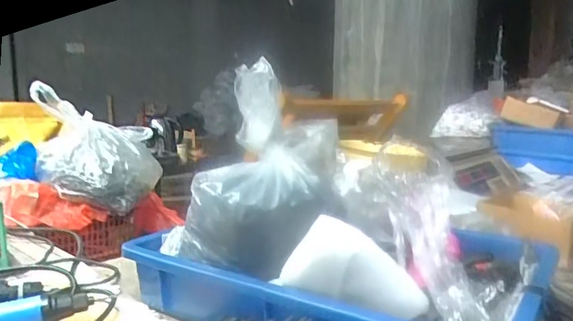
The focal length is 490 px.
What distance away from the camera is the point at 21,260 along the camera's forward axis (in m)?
0.71

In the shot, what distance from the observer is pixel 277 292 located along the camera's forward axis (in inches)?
17.45

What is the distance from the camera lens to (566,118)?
4.469ft

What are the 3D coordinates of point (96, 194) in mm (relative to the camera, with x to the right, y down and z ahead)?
(-353, 62, 906)

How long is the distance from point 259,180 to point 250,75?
0.11 m

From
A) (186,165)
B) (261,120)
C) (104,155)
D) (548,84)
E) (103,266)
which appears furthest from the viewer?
(186,165)

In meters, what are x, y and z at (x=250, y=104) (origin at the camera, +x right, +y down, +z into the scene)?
(-0.039, -0.061, 0.527)

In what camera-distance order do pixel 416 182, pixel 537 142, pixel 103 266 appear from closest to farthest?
pixel 416 182 → pixel 103 266 → pixel 537 142

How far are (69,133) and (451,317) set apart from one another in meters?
0.79

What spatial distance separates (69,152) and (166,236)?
0.43 m

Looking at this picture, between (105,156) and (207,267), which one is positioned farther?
(105,156)

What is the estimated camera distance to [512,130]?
1.40 metres

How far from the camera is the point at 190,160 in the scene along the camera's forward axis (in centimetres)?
225.8

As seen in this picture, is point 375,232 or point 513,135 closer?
point 375,232

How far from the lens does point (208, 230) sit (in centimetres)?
50.1

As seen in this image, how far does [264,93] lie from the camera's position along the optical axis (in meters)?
0.53

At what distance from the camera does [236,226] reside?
48.4 centimetres

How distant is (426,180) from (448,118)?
1.13 meters

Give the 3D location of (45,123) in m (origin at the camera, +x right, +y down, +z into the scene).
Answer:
(-0.521, -0.081, 1.054)

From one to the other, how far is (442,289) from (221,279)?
0.685 feet

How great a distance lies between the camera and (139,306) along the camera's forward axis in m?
0.57

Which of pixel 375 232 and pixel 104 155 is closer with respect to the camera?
pixel 375 232

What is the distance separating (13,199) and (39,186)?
5.5 cm
